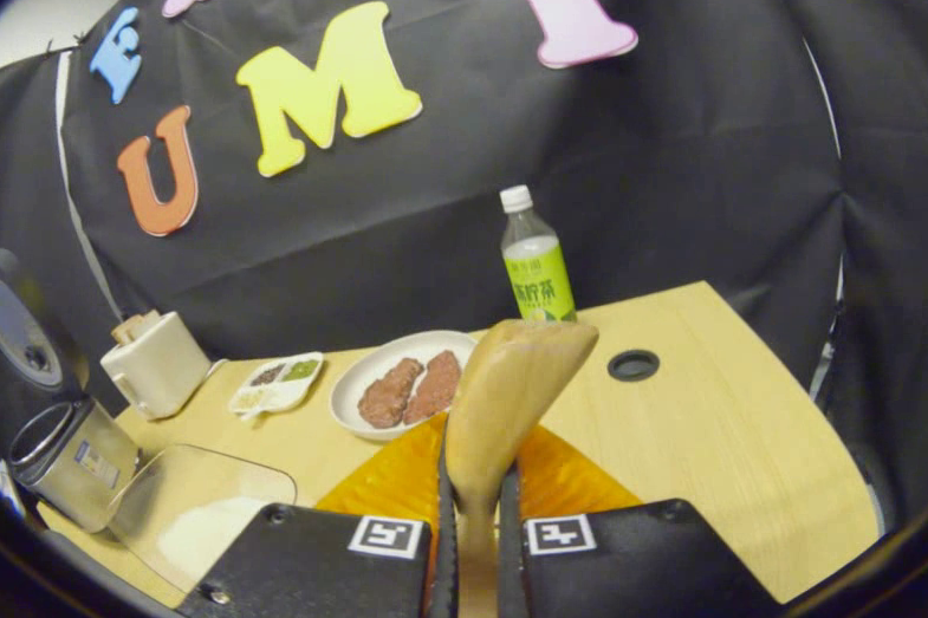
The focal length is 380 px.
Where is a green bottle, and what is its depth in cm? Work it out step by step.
Pixel: (529, 245)
Edges: (504, 263), (561, 249)
Apparent size = √((561 − 504)² + (263 − 249)²) = 59 px
True size ≈ 6.1 cm
Depth = focal length × true size ÷ apparent size = 380 × 6.1 ÷ 59 = 39.3 cm
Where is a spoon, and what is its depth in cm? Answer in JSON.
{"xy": [529, 355], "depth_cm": 9.2}
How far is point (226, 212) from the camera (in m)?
0.659
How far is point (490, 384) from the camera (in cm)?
9.2
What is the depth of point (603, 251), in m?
0.602
